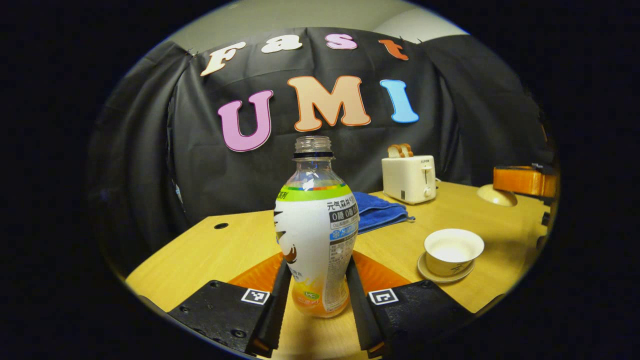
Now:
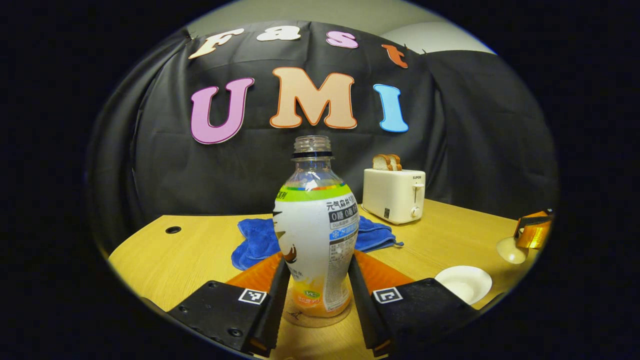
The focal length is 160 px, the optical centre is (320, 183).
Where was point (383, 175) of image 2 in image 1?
[396, 162]
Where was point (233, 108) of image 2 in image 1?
[260, 119]
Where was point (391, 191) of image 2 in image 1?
[404, 175]
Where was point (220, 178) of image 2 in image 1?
[259, 179]
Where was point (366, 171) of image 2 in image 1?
[383, 160]
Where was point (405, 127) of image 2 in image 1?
[415, 116]
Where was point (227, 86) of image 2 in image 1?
[249, 99]
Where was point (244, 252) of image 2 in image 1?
hidden
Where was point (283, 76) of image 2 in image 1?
[298, 85]
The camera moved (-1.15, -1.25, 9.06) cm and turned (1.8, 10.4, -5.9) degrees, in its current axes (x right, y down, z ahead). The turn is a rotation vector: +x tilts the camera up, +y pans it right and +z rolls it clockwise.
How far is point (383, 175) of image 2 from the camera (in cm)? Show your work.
Same point in image 1: (396, 162)
Lens distortion: too large to triangulate
Estimated depth ≈ 41.7 cm
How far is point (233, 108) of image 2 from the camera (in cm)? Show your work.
Same point in image 1: (260, 119)
Lens distortion: too large to triangulate
Estimated depth ≈ 45.8 cm
